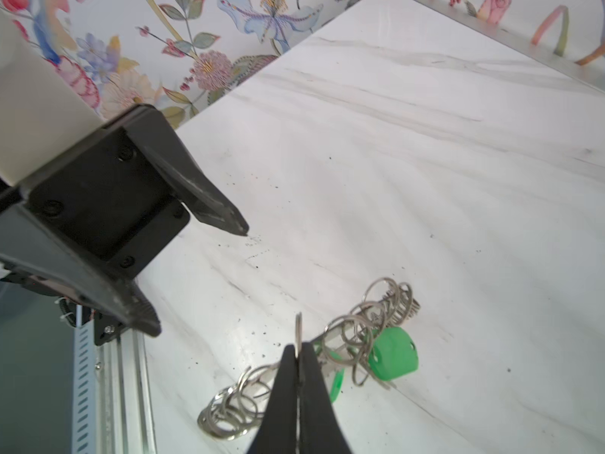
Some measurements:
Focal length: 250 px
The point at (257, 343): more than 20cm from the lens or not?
Yes
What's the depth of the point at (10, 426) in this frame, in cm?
39.3cm
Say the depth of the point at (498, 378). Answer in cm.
25.6cm
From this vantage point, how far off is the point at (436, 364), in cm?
27.4cm
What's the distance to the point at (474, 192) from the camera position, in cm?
32.7cm
